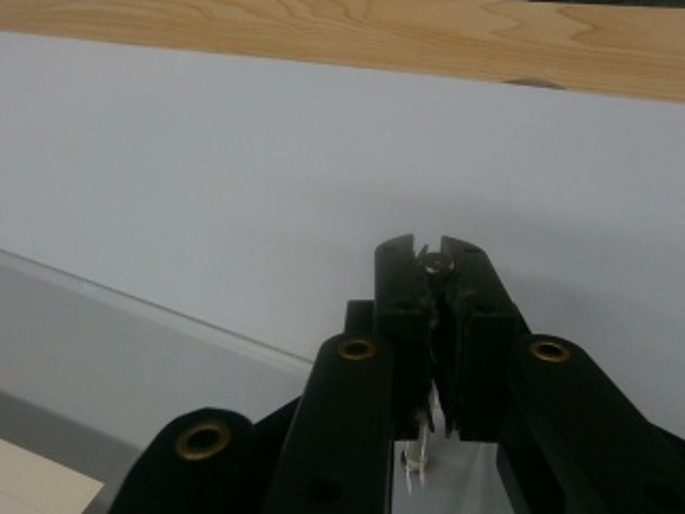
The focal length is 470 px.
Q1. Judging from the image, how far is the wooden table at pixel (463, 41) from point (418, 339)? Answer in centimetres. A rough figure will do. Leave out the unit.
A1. 21

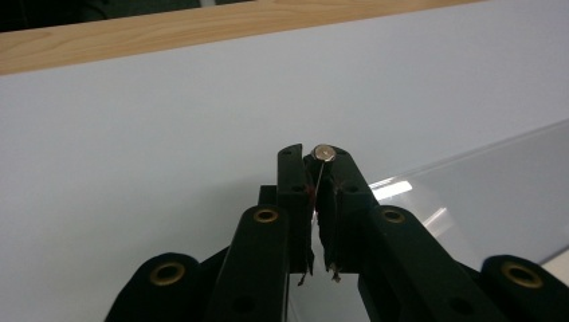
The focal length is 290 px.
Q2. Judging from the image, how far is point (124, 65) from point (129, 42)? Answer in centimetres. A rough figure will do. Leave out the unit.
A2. 6

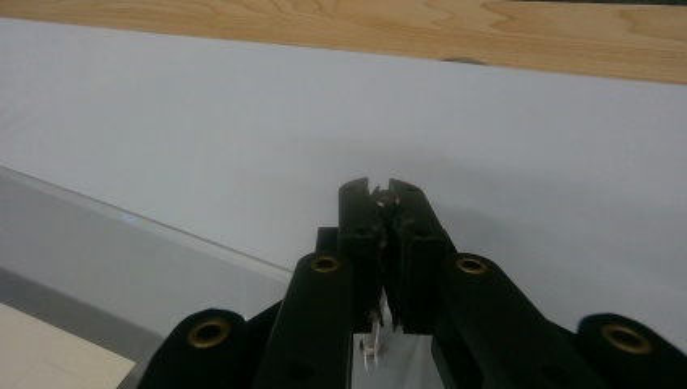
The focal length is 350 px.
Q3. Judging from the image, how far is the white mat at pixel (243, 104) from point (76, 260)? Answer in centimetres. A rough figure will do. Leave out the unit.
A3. 12

